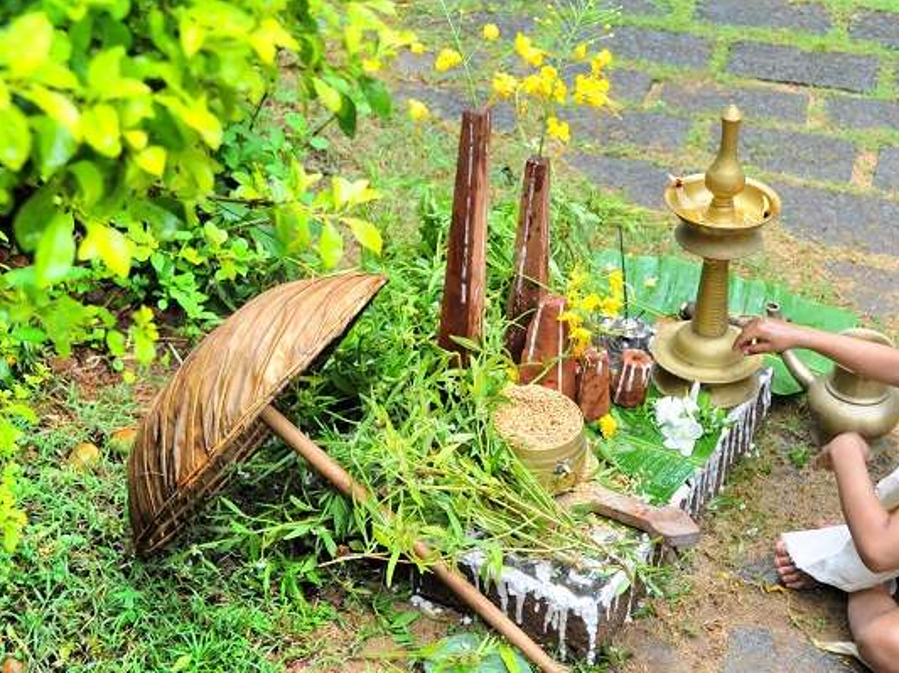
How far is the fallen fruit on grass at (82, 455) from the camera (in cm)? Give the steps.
Edges: (68, 455), (101, 455)
Physical size ~ 7.5 cm
Apparent size = 101 - 68 = 33 px
Focal length ~ 1230 px
Distance = focal length * physical size / apparent size = 1230 * 7.5 / 33 = 279.5 cm
